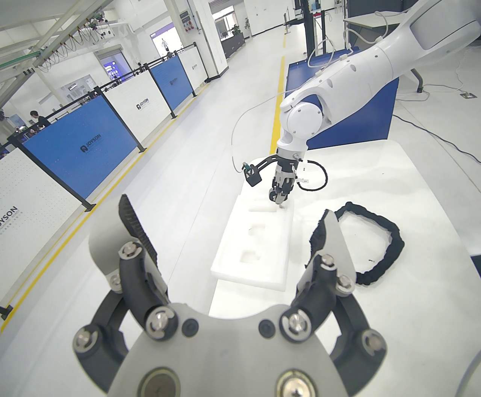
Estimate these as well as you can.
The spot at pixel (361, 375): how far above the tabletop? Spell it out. Thirty-nine centimetres.
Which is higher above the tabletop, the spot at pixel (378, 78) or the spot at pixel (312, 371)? The spot at pixel (312, 371).
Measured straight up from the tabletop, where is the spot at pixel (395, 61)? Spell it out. Thirty-six centimetres.
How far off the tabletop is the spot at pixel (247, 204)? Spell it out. Three centimetres.
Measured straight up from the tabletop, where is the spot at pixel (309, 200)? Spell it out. Zero centimetres.
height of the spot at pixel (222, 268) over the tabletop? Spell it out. Four centimetres.
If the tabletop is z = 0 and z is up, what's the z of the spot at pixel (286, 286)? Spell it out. Zero centimetres.
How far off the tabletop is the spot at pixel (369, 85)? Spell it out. Thirty-two centimetres.
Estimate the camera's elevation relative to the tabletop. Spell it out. Forty-seven centimetres.
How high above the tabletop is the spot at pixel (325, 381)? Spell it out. Forty centimetres.
